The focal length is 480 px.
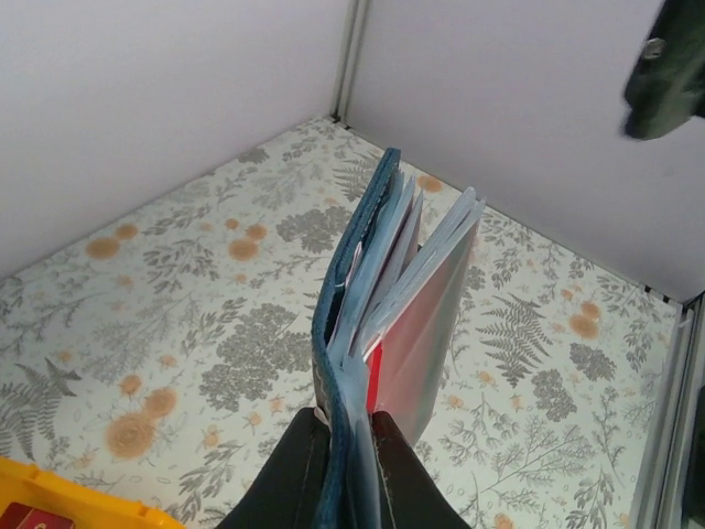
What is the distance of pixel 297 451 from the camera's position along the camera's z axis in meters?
0.073

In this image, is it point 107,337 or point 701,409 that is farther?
point 701,409

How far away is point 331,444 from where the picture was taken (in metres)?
0.074

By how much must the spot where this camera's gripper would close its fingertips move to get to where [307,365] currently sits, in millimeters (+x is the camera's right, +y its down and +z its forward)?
(-50, 82, 452)

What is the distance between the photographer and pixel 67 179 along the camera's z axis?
55.4 cm

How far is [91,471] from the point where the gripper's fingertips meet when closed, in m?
0.437

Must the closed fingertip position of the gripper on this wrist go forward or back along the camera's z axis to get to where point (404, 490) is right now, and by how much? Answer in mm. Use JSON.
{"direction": "back", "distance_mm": 34}

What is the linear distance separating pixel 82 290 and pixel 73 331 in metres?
0.059

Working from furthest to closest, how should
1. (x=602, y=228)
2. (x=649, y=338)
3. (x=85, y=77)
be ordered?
(x=602, y=228) > (x=649, y=338) > (x=85, y=77)

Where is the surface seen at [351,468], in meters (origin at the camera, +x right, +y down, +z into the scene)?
(0.000, 0.031, 0.073)

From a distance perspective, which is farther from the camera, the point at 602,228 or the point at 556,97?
the point at 602,228

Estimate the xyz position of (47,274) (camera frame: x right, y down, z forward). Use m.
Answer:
(-0.370, 0.013, 0.563)

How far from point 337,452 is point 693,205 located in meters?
0.840

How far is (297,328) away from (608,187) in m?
0.558

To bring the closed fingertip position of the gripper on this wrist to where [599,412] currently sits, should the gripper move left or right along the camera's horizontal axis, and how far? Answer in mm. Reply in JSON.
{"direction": "right", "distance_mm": 298}

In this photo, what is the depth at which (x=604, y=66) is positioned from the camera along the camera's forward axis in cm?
69.5

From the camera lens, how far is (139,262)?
0.604 metres

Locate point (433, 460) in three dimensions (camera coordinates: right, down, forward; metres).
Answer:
(0.084, 0.204, 0.500)

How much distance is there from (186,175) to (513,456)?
0.588m

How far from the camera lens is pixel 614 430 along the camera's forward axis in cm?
56.7

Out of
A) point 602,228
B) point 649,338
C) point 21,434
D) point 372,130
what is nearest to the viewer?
point 21,434

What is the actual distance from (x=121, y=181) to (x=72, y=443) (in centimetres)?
33.9

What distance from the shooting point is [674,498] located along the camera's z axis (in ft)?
1.712

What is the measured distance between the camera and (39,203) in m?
0.540

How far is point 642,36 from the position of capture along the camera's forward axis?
2.135 feet

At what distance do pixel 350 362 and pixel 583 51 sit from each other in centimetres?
77.8
